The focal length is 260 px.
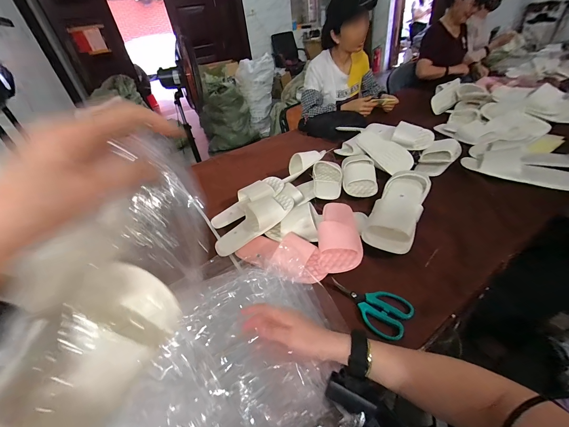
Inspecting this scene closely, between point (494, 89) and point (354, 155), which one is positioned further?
point (494, 89)

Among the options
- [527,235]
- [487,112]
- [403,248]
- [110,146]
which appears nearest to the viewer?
[110,146]

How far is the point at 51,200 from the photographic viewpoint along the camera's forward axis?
0.522ft

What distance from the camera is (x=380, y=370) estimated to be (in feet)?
1.153

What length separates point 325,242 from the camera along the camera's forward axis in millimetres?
579

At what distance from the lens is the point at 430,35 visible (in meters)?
2.066

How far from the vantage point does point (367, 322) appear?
46.2 centimetres

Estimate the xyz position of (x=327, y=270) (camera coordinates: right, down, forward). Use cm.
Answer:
(9.0, 11.9, 54.0)

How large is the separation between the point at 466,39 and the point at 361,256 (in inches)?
91.40

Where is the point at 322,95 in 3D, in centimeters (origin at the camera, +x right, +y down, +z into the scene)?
(19.5, -60.4, 131.2)

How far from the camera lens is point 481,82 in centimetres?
191.1

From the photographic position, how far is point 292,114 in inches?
85.24

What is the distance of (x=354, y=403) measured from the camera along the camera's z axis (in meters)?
0.359

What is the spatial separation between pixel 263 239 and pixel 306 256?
0.446 feet

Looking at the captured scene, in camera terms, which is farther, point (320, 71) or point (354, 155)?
point (320, 71)

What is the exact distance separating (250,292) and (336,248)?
0.688ft

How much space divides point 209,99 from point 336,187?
6.953 feet

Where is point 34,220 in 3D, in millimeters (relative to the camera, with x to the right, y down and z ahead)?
(-149, 4, 153)

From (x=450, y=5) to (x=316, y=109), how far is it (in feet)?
4.912

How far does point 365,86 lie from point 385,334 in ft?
4.525

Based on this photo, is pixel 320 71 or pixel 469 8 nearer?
pixel 320 71

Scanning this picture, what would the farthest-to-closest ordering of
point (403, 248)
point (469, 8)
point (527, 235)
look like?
point (469, 8) → point (527, 235) → point (403, 248)

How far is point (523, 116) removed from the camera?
100.9cm
